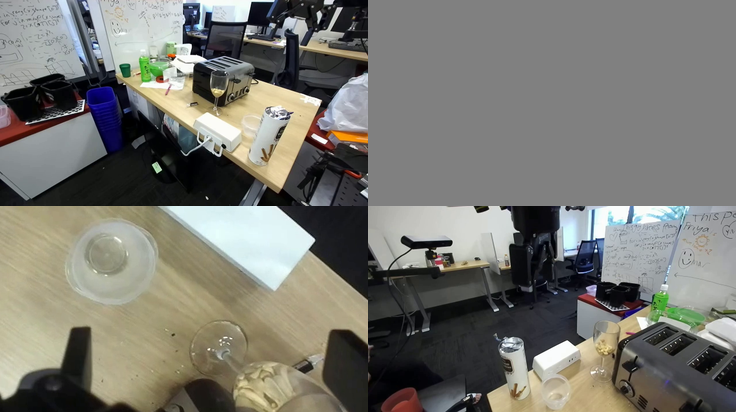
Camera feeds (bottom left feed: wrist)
1. Which of these two is further from the camera: pixel [296, 214], pixel [239, 363]? Reply in plain English.
Looking at pixel [296, 214] and pixel [239, 363], the one further back is pixel [296, 214].
2. Which is nearest the camera out of pixel [63, 399] and pixel [11, 371]? Reply in plain English.
Measured from the camera, the closer of pixel [63, 399] and pixel [11, 371] is pixel [63, 399].
3. Depth to pixel [221, 406], please. Reply in plain English.
The range from the camera to pixel [221, 406] is 48.5 cm.
4. How far away from the viewer does pixel [217, 398] sit? Reply in plain English.
From the look of it, pixel [217, 398] is 50.5 cm from the camera.
5. Say how far pixel [217, 398] is from pixel [296, 214]. Reply in plain English.
Going straight from pixel [217, 398] to pixel [296, 214] covers 119.6 cm.
